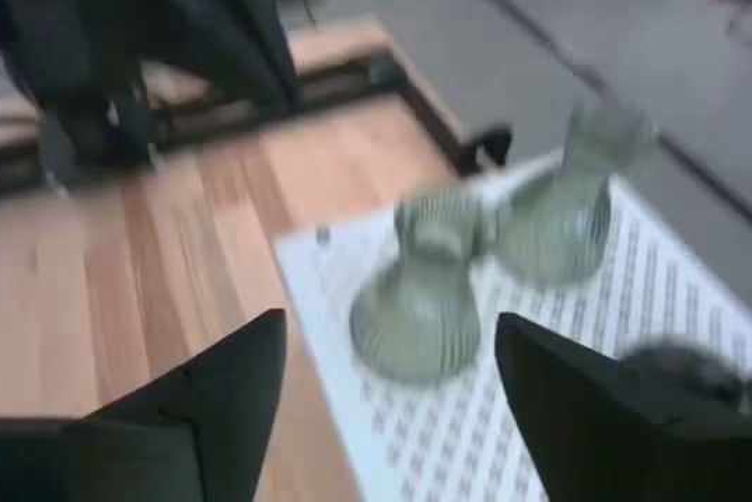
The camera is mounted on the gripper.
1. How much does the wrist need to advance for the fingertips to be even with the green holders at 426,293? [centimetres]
9.5
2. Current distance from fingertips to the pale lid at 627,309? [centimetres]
Not found
